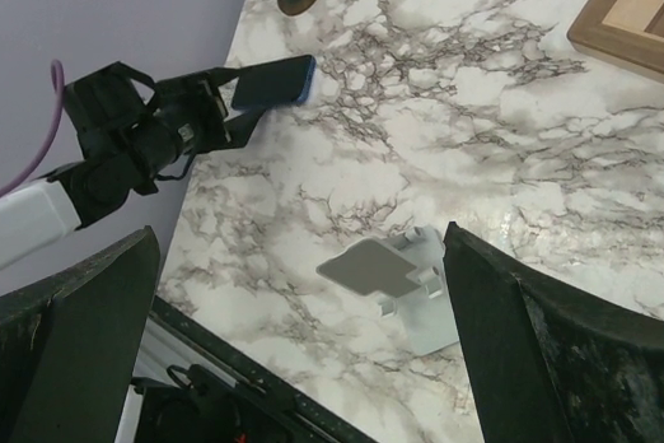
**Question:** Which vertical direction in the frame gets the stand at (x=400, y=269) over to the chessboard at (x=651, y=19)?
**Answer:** up

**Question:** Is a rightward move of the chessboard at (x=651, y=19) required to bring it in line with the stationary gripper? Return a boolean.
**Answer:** false

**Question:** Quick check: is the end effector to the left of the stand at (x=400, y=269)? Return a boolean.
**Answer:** true

